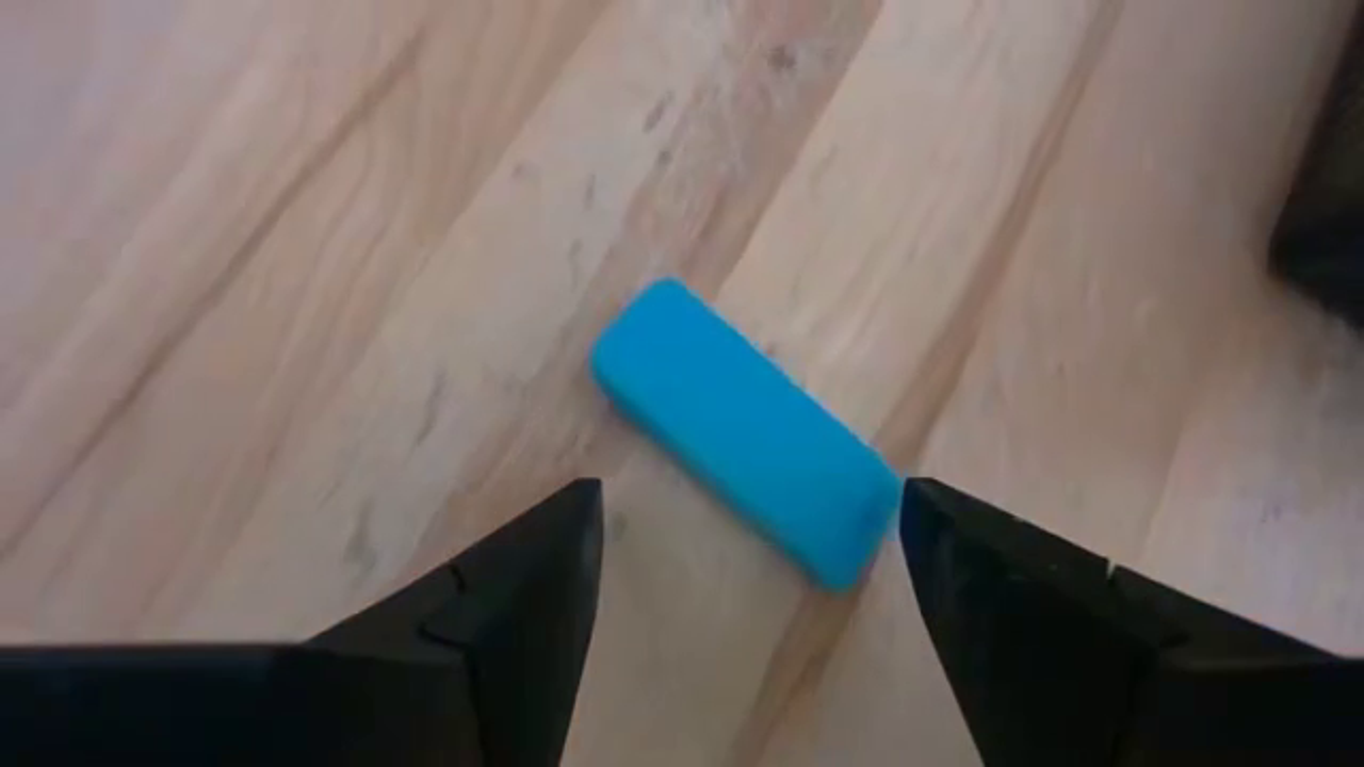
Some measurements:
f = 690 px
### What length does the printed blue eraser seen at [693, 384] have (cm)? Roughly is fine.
6 cm

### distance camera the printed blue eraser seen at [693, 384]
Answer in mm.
110 mm

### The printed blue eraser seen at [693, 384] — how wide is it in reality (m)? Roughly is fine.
0.02 m

